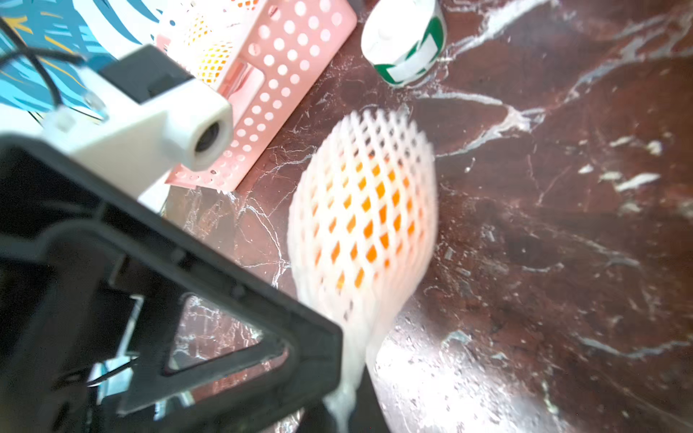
[request] Depth estimate for the white-and-green tape roll @ column 405, row 40, please. Give it in centimeters.
[reply] 15.8 centimeters
[request] Could you estimate how far pixel column 169, row 33 is from the camera, in centimeters?
[reply] 41.2 centimeters
[request] From the camera, how far is pixel column 424, row 298, in centimeters?
[reply] 15.0 centimeters
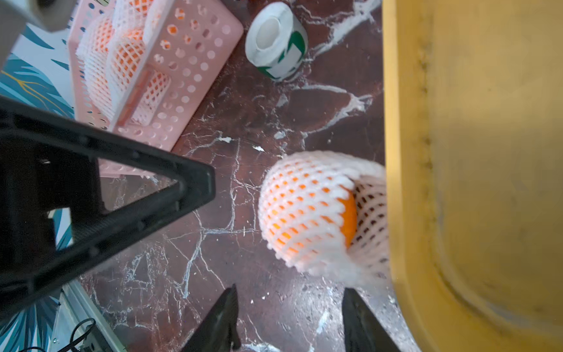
[request] Depth estimate for the round firm orange @ column 348, row 215, please. Give it in centimeters.
[reply] 12.0 centimeters
[request] Could you estimate how far pixel column 532, row 2 is from the camera, in centimeters?
[reply] 11.4 centimeters
[request] From the camera, how far is pixel column 323, row 112, in centimeters?
[reply] 18.5 centimeters
